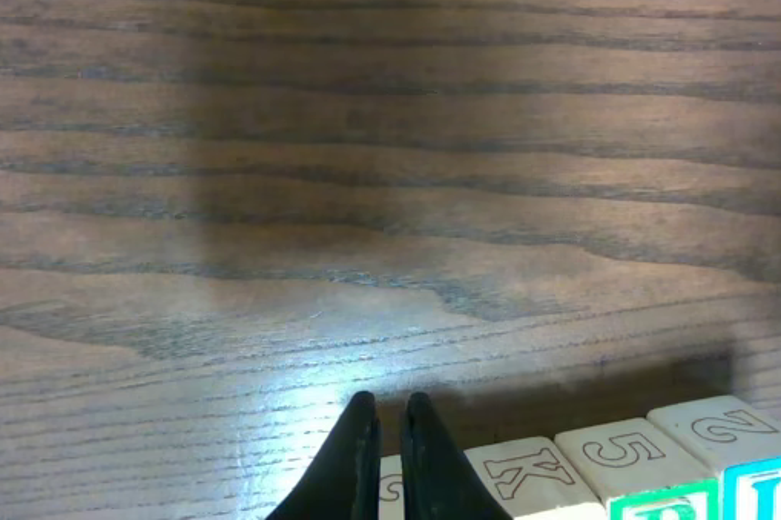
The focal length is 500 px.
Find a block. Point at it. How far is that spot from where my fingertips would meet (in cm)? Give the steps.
Where the fingertips would meet: pixel (382, 420), depth: about 9.5 cm
Block: pixel (651, 482), depth: about 12.5 cm
Forward = object depth - fingertip depth = 12.5 - 9.5 = 3.0 cm
Right of the fingertips: about 6.8 cm
Down from the fingertips: about 2.7 cm
Distance = sqrt(forward^2 + right^2 + down^2) = sqrt(3.0^2 + 6.8^2 + 2.7^2) = 7.9 cm
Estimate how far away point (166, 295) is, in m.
0.127
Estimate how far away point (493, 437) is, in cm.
14.6
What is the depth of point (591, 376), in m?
0.148
